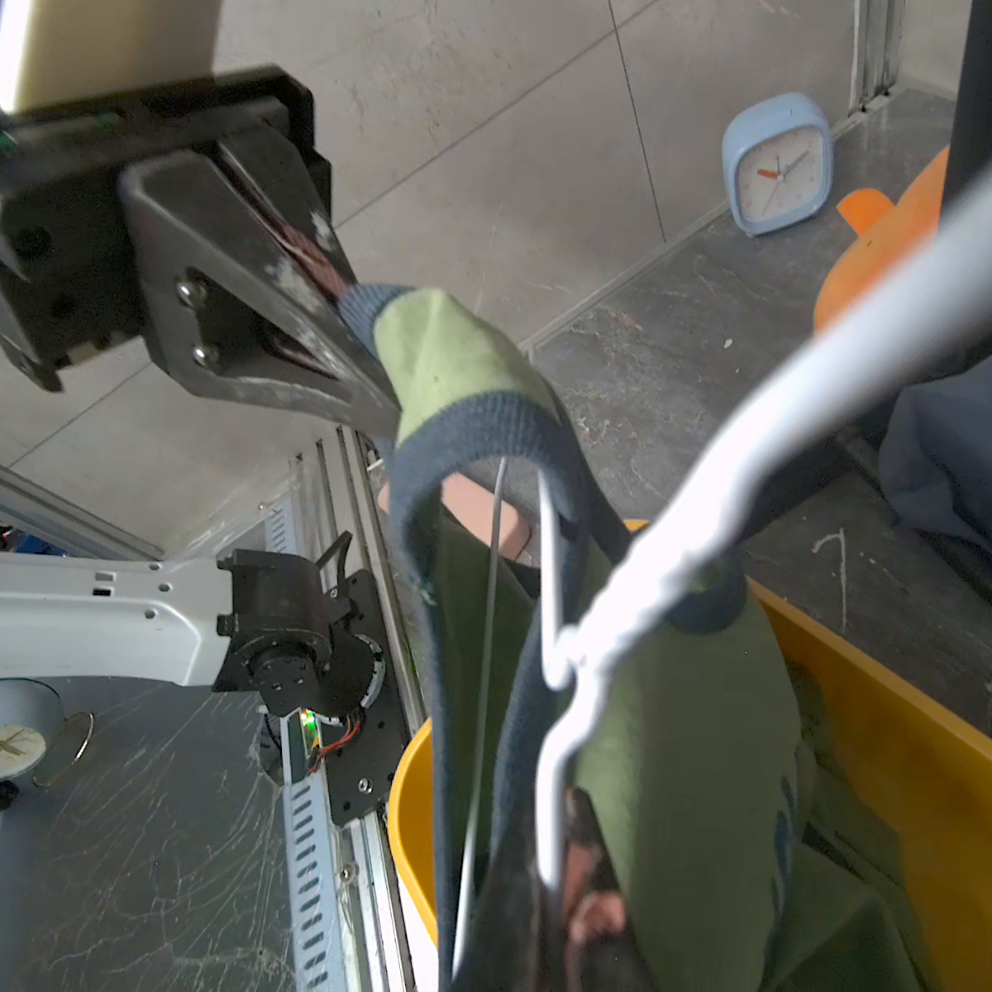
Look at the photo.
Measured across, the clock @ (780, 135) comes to 3.8 inches.
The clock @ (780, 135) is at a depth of 19.2 inches.
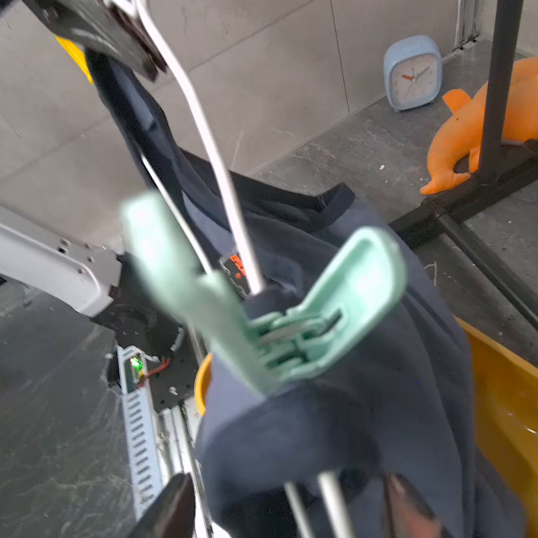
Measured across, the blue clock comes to 3.7 inches.
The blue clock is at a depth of 23.6 inches.
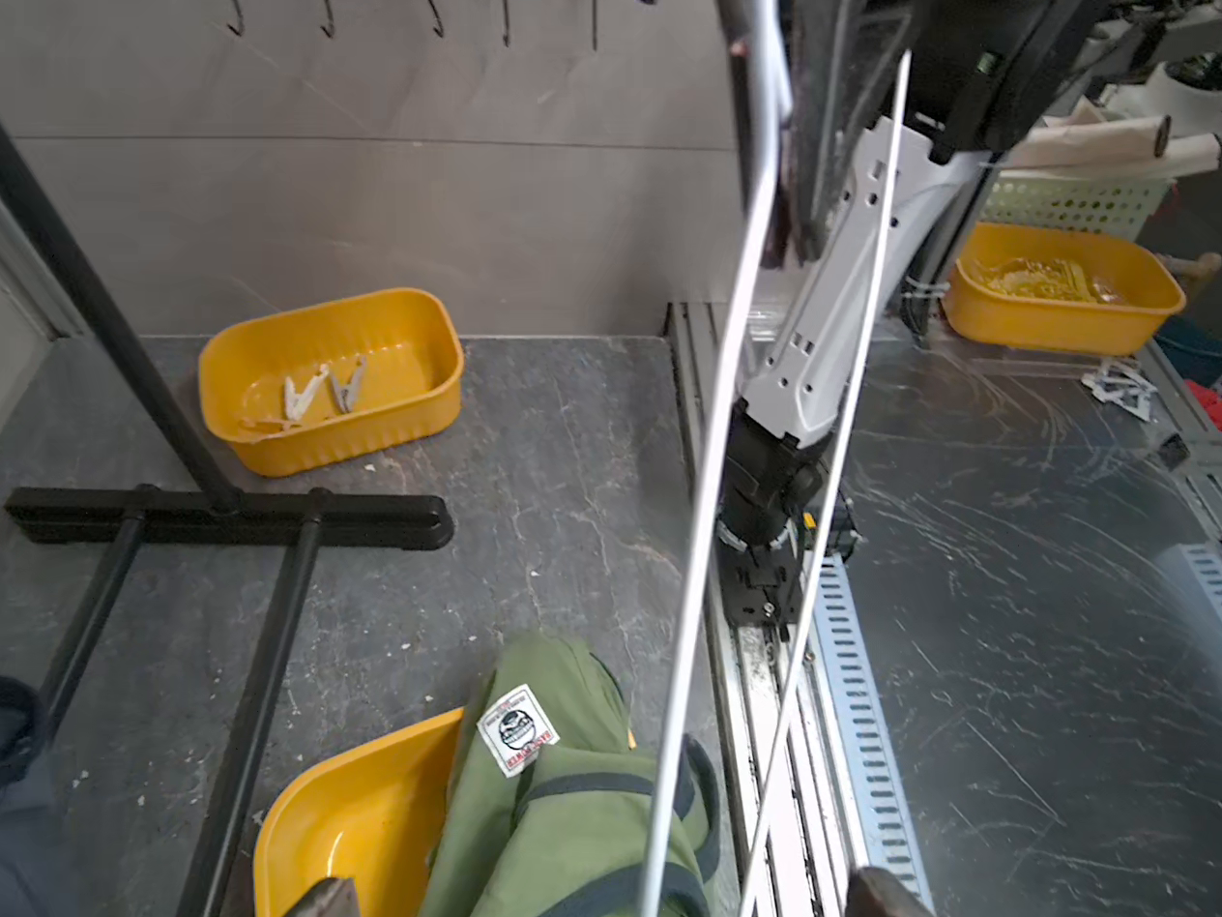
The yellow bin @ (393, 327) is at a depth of 28.7 inches.
